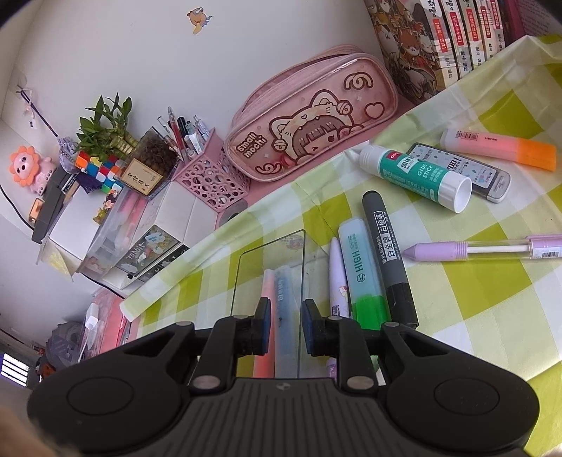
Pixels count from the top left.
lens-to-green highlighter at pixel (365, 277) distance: 0.188 m
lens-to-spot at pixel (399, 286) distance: 0.162 m
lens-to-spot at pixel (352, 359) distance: 0.068 m
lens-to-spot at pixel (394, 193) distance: 0.223 m
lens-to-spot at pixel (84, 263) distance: 0.331 m
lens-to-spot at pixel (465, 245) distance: 0.150 m
